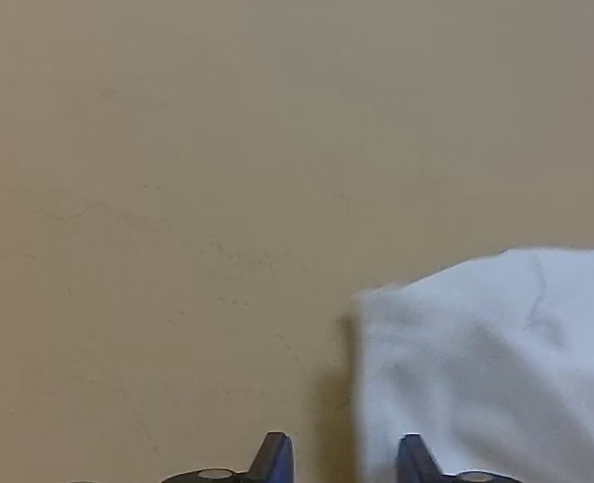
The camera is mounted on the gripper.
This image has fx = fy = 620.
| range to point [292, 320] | 238 mm |
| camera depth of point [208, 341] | 225 mm |
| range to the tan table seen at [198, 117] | 291 mm |
